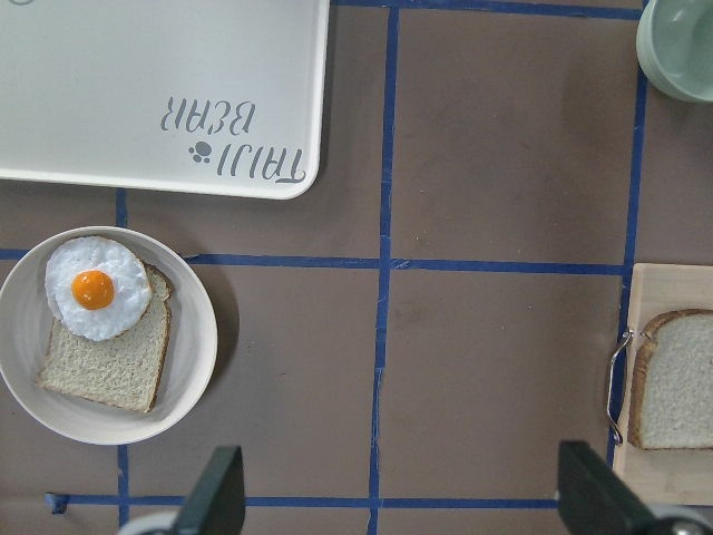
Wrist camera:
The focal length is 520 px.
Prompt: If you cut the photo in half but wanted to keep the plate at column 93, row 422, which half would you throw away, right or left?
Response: Right.

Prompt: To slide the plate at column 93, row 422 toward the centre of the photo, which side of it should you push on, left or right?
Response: Left.

